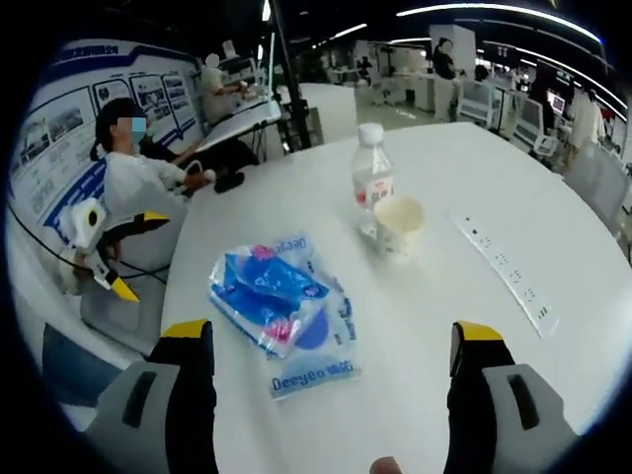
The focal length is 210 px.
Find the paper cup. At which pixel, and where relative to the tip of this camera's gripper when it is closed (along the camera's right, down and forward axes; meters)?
[399,223], offset (0.079, -0.065, 0.123)

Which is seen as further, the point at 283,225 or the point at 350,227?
the point at 283,225

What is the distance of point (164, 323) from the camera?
26.8cm

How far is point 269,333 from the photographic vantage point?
0.21 metres

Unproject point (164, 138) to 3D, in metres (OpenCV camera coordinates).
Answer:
(-2.456, -1.392, 2.214)

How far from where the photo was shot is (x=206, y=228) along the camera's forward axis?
1.442 feet

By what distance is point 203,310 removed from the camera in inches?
11.19

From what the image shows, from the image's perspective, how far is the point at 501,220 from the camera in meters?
0.31

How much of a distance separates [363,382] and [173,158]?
2.25 m

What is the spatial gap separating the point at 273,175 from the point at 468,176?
520mm

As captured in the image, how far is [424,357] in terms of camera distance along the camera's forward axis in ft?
0.64

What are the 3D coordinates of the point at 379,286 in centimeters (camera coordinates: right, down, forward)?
(7.2, 7.7, 27.7)

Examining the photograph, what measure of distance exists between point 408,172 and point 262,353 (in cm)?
47.0

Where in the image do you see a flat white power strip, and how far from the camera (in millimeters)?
[502, 275], 239 millimeters

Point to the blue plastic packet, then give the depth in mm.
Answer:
(278, 308), 225 mm

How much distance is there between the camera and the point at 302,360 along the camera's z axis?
199 mm

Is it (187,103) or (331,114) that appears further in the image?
(187,103)

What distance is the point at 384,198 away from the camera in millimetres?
282

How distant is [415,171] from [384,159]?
0.849ft

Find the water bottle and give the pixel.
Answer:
(371, 186)
